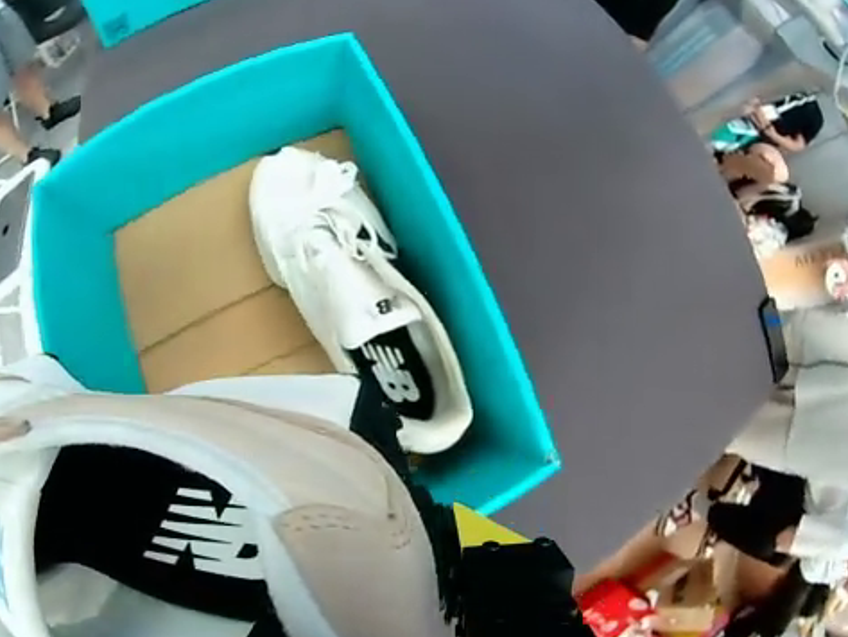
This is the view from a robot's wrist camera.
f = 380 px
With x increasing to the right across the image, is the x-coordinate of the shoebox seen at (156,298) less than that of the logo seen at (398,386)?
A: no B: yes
B

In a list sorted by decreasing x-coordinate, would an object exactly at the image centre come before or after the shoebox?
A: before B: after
A

